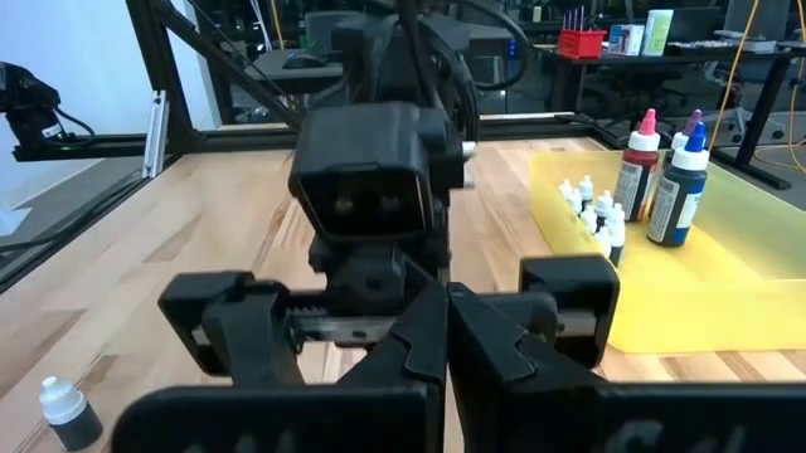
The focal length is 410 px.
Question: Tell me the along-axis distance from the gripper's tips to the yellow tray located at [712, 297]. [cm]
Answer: 13.5 cm

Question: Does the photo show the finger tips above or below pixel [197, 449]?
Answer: above

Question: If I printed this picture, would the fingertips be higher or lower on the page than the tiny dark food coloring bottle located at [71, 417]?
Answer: higher

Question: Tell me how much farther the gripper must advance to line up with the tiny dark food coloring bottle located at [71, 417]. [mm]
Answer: 81 mm

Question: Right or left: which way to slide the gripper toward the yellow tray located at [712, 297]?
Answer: right

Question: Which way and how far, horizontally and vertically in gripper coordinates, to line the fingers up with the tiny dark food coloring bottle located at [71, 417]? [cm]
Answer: left by 20.0 cm, down by 12.4 cm

